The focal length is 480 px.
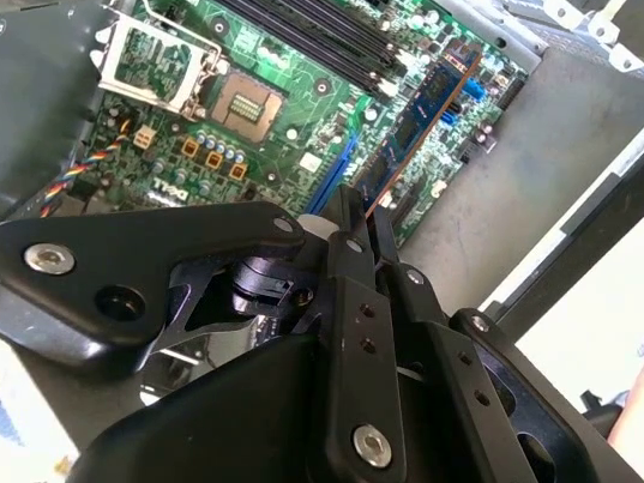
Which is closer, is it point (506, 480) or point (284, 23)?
point (506, 480)

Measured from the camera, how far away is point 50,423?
6.2 centimetres

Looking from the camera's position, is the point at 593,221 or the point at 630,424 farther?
the point at 630,424

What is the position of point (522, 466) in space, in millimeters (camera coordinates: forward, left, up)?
(70, -30, -34)

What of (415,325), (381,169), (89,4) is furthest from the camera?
(89,4)

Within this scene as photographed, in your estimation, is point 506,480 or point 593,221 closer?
point 506,480

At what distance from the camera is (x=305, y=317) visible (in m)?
0.105

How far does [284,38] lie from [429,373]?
0.262m

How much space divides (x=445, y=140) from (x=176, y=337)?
287mm

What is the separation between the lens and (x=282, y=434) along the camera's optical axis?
67mm

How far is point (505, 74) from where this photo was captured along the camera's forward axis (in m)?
0.316

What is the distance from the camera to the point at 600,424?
0.838 m

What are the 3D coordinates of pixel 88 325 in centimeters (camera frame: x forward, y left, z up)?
(6.5, 3.2, -1.1)

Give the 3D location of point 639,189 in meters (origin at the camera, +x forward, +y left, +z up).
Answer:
(0.194, -0.134, 0.022)

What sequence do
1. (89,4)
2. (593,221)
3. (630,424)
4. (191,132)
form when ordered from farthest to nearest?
(630,424) → (191,132) → (89,4) → (593,221)

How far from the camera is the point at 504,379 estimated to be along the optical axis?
0.104 meters

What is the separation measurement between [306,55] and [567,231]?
0.194 metres

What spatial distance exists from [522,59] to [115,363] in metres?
0.332

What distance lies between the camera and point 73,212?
333mm

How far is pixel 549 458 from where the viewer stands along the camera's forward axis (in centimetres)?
9.1

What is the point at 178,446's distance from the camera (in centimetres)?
5.9

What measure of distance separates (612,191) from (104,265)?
7.96 inches

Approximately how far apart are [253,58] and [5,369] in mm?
278
